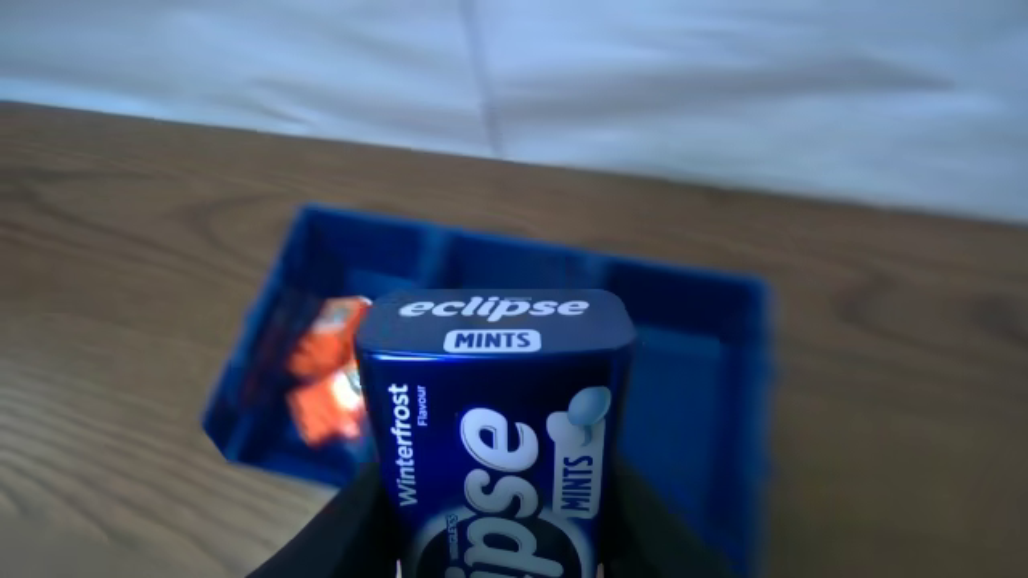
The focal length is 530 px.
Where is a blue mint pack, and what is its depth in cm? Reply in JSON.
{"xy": [493, 366], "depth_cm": 6.2}
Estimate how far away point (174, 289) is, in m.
0.435
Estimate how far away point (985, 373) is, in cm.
34.5
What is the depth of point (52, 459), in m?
0.379
